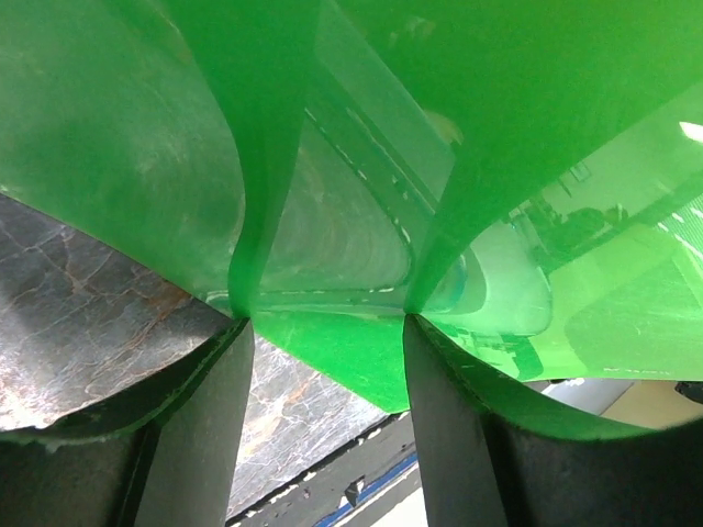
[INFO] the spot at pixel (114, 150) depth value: 94 mm.
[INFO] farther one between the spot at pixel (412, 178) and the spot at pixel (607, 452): The spot at pixel (412, 178).
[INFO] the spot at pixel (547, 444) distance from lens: 52 mm.
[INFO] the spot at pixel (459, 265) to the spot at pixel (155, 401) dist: 104 mm.
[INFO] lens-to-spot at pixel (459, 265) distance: 155 mm.
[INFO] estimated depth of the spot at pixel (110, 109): 89 mm.
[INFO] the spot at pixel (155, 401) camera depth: 80 mm.
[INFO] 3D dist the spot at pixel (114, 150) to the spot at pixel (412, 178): 73 mm.
